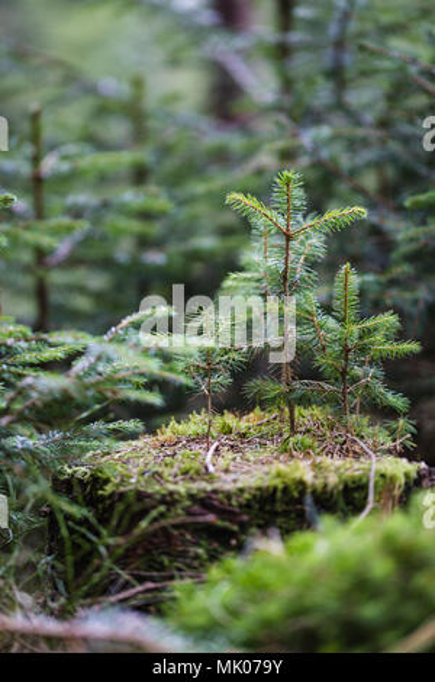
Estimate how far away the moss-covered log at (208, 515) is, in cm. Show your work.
Opposite edges: (56, 570), (407, 427)
True span ≈ 38.3 cm
Span in pixels = √((407 − 56)² + (570 − 427)²) = 379 px
Focal length ≈ 1690 px
Distance = focal length × true span ÷ span in pixels = 1690 × 38.3 ÷ 379 = 170.8 cm
